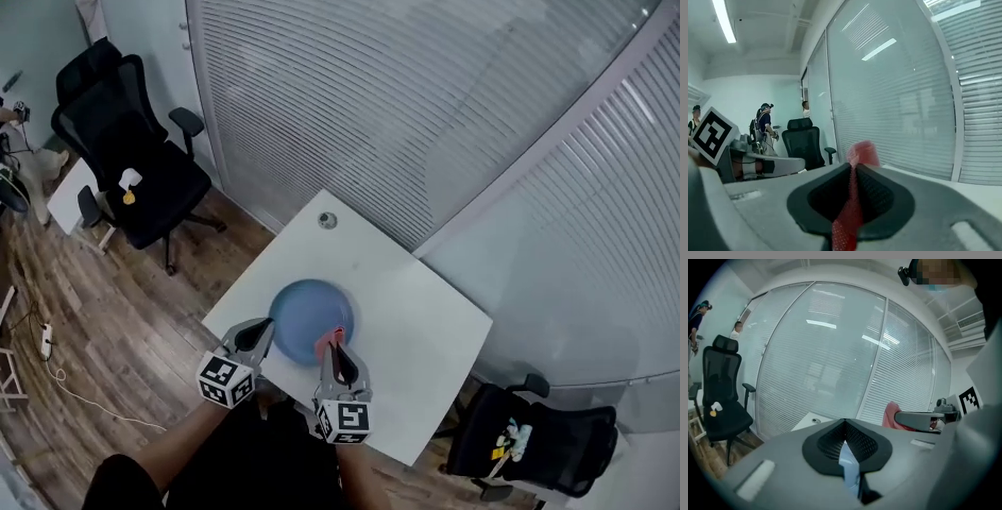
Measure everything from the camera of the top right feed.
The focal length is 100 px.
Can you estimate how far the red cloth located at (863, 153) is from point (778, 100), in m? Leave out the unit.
3.32
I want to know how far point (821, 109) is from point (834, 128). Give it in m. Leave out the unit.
0.49
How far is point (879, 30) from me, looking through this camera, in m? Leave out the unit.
0.48
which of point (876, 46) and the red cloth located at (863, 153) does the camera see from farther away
point (876, 46)
